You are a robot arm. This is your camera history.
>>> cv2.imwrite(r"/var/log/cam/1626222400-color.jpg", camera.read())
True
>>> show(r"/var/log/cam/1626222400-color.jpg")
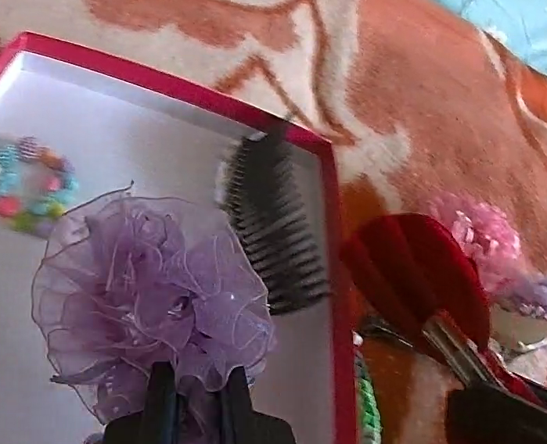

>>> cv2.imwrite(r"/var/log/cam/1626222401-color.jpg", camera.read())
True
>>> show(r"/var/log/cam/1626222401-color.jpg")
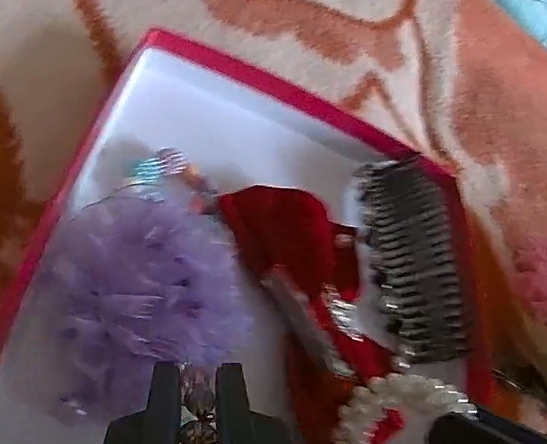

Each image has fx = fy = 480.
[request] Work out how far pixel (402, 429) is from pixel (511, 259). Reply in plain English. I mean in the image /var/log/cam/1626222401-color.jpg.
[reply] I'd say 9.0 in.
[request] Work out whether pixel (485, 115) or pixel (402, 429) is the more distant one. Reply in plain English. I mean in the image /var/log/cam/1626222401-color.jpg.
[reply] That would be pixel (485, 115).
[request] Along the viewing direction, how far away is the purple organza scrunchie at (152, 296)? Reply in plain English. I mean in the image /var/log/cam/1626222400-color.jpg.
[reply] I'd estimate 4.5 in.
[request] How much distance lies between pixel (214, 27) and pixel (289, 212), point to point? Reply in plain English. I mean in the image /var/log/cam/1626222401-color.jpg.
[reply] The distance is about 6.4 in.
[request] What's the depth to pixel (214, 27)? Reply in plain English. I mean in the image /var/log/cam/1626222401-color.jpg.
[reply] Depth: 12.1 in.
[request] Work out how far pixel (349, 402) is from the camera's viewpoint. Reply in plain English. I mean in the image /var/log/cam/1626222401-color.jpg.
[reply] Approximately 6.8 in.
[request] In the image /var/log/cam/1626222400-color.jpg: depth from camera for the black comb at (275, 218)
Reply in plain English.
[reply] 10.1 in.
